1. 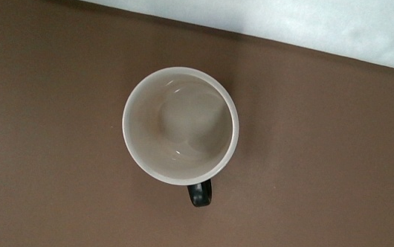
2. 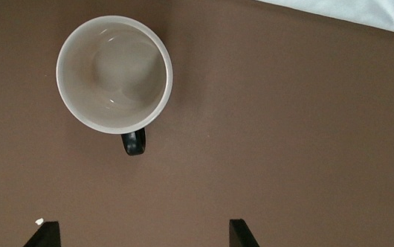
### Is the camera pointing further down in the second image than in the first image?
yes

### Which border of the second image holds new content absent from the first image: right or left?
right

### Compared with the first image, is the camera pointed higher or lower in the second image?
lower

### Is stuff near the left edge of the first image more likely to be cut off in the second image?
yes

